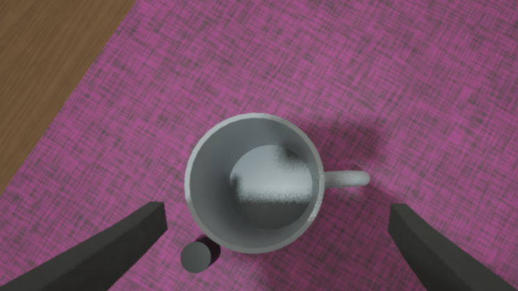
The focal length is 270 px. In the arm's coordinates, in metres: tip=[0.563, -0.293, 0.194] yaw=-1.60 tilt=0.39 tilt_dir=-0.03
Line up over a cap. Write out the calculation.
Cap: at (200, 255)
Spot straight below the gripper: (288, 205)
Offset right in the picture: about -0.071 m
Offset up in the picture: about -0.040 m
Picture right, in the arm's axes = (cos(yaw), sin(yaw)) = (cos(-1.60), sin(-1.60)) = (-0.029, -1.000)
Picture up, in the arm's axes = (-sin(yaw), cos(yaw)) = (1.000, -0.029)
Move = offset right * picture right + offset up * picture up = -0.071 * (-0.029, -1.000) + (-0.040) * (1.000, -0.029) = (-0.038, 0.072) m
New position = tip + move = (0.563, -0.293) + (-0.038, 0.072) = (0.525, -0.221) m
Length of the move = sqrt((-0.038)^2 + 0.072^2) = 0.081 m
Lined up before the move (within 0.02 m)? 0.081 >= 0.02, so no
